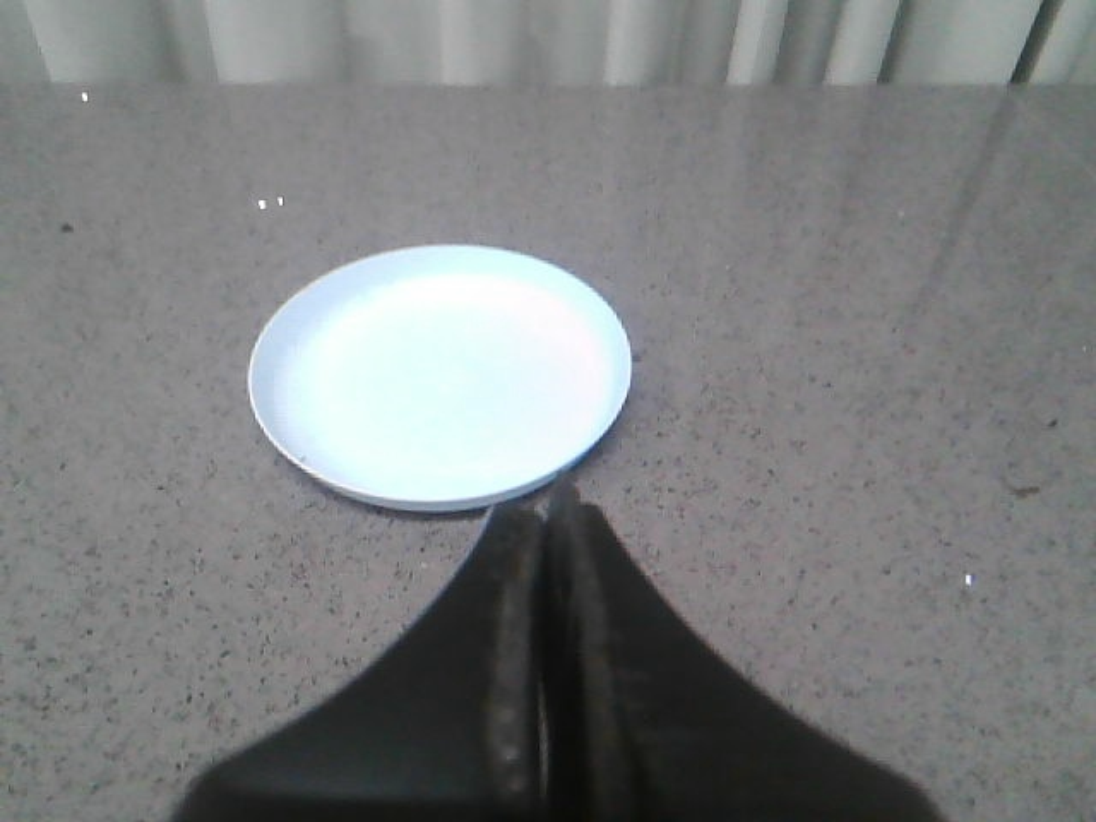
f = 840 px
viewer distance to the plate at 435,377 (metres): 0.426
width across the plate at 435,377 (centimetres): 18.0
